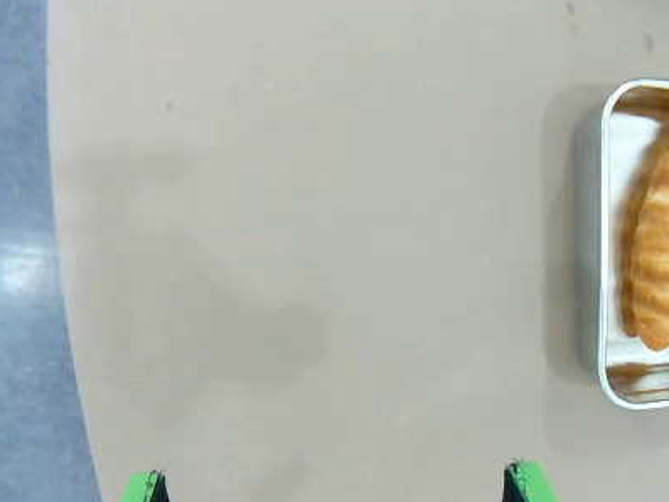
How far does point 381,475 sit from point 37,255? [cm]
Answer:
107 cm
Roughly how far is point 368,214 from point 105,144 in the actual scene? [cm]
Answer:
16 cm
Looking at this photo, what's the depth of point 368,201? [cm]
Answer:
35 cm
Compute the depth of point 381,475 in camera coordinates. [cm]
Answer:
37 cm
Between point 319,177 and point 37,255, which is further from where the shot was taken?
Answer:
point 37,255
